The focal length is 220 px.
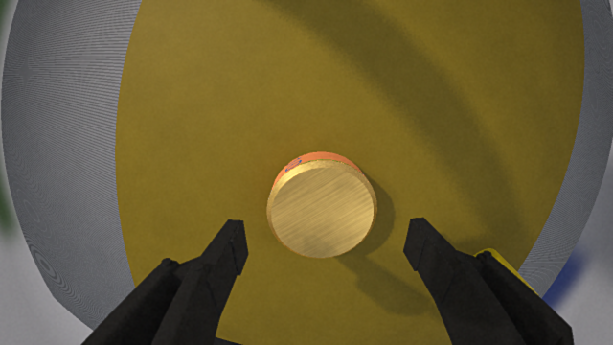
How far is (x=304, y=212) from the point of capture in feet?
0.532

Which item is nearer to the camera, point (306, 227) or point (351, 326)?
point (306, 227)

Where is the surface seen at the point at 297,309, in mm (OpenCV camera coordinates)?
(-11, 170, 244)

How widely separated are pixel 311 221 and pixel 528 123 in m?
0.279

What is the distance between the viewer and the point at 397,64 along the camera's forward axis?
0.161m

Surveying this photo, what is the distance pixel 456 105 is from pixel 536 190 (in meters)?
0.209

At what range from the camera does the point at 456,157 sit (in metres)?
0.185

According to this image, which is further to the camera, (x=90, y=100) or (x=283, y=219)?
(x=90, y=100)

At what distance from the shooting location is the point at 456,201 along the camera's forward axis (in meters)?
0.200

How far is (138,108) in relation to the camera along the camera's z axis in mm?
170

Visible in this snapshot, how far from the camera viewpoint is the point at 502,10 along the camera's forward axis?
0.132 metres

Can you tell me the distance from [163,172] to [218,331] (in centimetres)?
25.6

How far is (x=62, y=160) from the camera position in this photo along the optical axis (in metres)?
1.113

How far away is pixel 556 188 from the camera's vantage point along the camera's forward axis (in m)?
0.198

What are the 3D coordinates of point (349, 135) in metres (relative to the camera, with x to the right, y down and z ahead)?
(0.035, -0.030, 0.180)

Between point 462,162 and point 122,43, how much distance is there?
1668mm

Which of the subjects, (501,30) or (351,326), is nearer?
(501,30)
